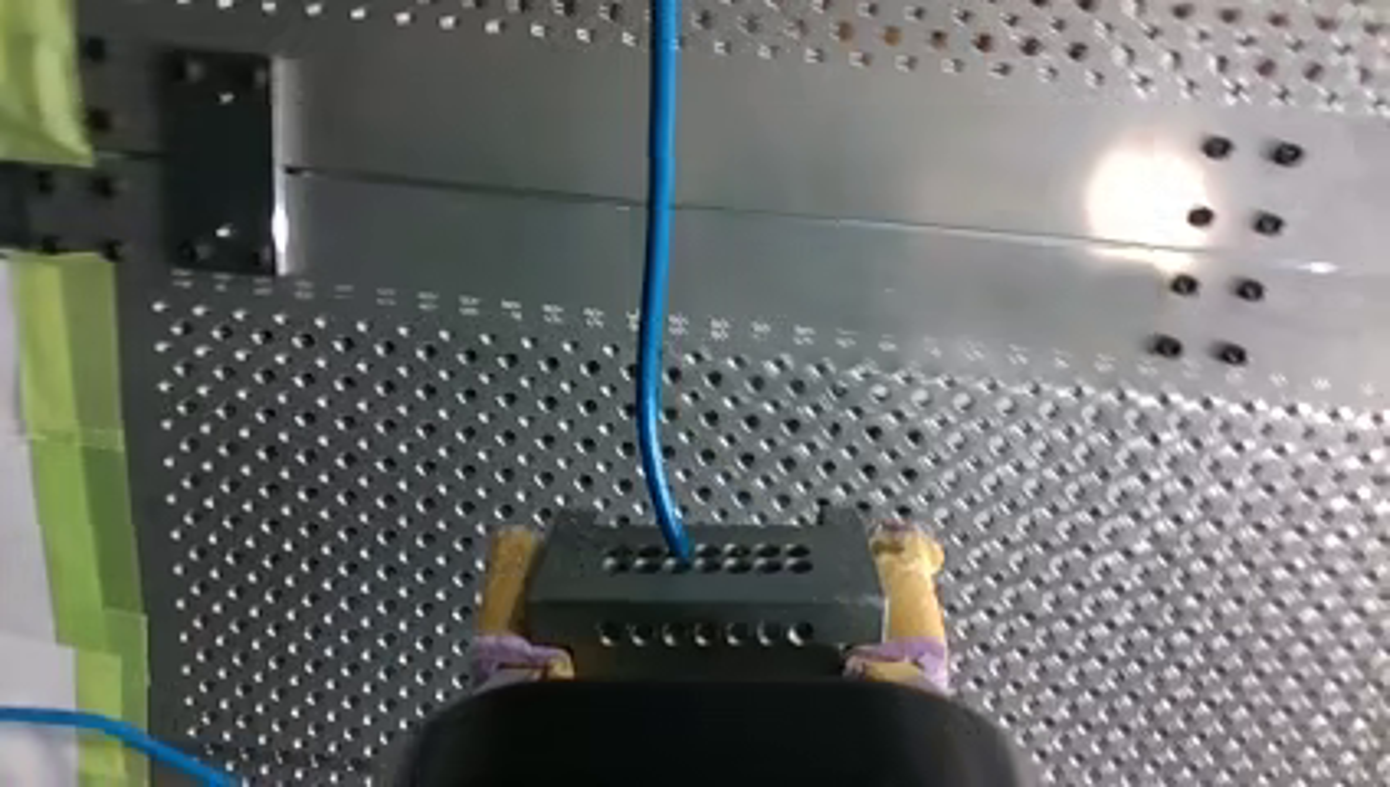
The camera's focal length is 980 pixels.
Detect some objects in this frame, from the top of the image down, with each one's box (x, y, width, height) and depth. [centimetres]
1. green tape: [0, 0, 92, 167], 44.8 cm
2. black metal bracket: [157, 49, 118, 226], 44.4 cm
3. green tape: [10, 256, 138, 528], 48.2 cm
4. white paper sheet: [0, 262, 56, 381], 52.8 cm
5. white paper sheet: [0, 633, 79, 154], 54.6 cm

